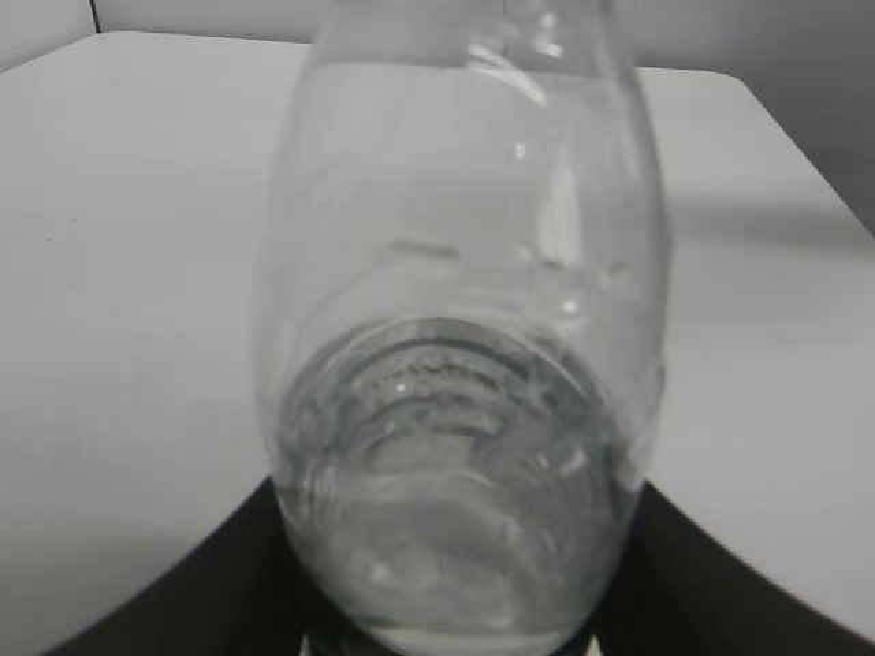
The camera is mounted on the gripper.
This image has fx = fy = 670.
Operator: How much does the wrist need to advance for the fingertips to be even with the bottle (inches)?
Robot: 6.7
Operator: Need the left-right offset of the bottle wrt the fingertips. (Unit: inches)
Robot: right 0.2
